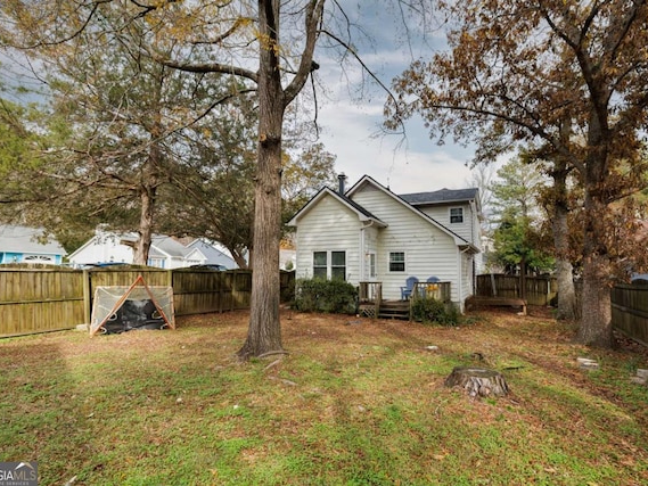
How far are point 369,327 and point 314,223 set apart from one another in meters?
5.51

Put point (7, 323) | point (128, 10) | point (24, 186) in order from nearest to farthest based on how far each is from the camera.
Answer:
point (128, 10) → point (7, 323) → point (24, 186)

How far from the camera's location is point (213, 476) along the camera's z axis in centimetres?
280

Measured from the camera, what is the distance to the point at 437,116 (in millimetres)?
9777

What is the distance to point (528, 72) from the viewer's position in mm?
8318

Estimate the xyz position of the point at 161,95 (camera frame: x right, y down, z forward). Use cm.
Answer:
(-532, -484, 1109)

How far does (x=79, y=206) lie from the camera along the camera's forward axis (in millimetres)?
12538

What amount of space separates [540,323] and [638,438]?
891 centimetres

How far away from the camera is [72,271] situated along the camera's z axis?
29.6 ft

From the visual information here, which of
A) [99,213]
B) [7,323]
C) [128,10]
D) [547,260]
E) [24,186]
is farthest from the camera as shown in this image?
[547,260]

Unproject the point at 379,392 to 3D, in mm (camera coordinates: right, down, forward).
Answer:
(784, 2086, 4687)

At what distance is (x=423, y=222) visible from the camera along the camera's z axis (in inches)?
538

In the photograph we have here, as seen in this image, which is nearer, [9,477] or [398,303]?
[9,477]

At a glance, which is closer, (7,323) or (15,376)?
(15,376)

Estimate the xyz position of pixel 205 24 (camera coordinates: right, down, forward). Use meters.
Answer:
(-2.01, -3.72, 5.76)

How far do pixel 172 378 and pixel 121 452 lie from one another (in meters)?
2.15

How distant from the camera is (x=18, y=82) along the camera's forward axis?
9404mm

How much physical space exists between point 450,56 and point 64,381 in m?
10.4

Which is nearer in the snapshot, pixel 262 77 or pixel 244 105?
pixel 262 77

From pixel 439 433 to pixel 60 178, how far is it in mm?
11788

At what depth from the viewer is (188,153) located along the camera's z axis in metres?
12.5

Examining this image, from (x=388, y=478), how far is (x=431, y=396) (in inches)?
76.0

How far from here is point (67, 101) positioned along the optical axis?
9.17 m
